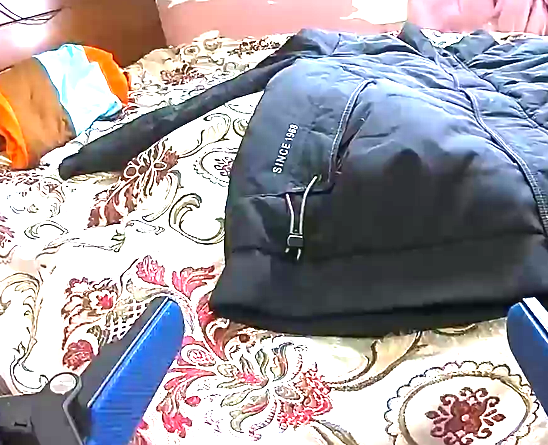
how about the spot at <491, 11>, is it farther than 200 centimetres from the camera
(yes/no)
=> No
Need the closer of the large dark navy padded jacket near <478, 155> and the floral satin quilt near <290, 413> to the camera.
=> The floral satin quilt
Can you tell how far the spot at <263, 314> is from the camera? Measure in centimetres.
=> ~24.3 centimetres
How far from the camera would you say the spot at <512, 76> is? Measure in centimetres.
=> ~44.7 centimetres
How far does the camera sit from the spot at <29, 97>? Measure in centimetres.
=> ~76.7 centimetres
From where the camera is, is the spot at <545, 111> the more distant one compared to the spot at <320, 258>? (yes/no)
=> Yes
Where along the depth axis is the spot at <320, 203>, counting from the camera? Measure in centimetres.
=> ~26.2 centimetres
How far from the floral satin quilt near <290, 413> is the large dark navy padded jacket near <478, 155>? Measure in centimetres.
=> ~20.0 centimetres
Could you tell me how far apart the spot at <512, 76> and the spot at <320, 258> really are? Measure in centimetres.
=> ~42.9 centimetres
